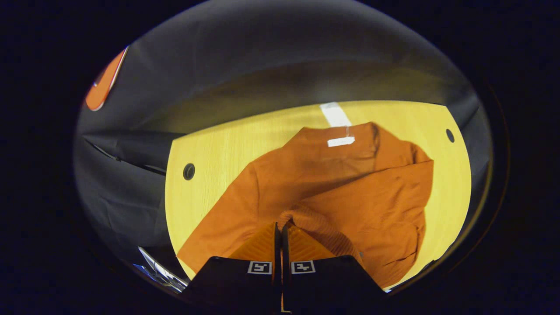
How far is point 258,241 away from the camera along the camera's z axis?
0.101 metres

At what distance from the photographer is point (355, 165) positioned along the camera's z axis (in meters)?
0.257

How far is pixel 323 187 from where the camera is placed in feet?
0.830

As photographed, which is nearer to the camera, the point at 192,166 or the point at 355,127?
the point at 355,127

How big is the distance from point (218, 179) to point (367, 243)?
37.3 centimetres

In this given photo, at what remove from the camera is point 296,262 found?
0.064 meters

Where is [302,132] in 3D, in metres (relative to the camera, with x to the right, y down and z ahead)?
(0.045, -0.069, 0.290)

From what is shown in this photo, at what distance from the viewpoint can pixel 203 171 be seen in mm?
343

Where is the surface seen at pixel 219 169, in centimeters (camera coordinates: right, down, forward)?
(-15.5, 2.3, 33.2)

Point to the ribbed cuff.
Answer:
[311,220]

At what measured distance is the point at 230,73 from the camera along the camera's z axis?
0.506 feet

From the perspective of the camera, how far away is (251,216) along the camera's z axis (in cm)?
26.9

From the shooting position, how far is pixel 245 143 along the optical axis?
0.338 m

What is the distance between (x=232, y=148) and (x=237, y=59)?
0.250m

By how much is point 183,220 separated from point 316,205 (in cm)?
39.0

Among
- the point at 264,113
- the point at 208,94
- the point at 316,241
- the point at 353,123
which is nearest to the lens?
the point at 316,241

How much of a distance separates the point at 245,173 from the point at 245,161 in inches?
1.46

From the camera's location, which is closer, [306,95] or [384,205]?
[384,205]
